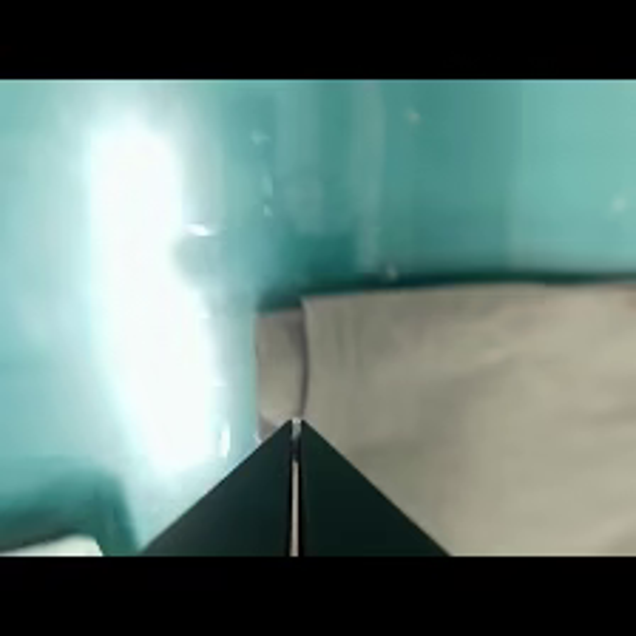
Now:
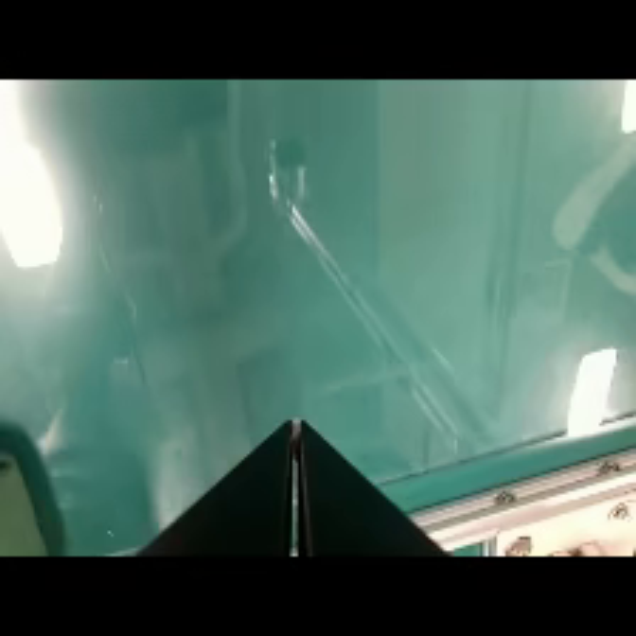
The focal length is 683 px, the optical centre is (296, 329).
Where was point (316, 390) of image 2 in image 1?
out of view
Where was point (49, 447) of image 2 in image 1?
out of view
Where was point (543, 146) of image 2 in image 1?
out of view
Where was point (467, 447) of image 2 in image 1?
out of view
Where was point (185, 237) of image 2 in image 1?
out of view
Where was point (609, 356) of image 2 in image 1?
out of view
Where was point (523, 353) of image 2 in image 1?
out of view
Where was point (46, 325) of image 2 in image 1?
out of view
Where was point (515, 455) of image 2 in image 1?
out of view
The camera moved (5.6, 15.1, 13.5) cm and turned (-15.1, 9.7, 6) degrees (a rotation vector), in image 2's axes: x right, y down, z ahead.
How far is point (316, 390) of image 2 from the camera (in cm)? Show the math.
Match in image 1: out of view, so can't triangulate
Depth ≈ 33.5 cm
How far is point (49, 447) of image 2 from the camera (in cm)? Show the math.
Match in image 1: out of view, so can't triangulate
Depth ≈ 31.3 cm
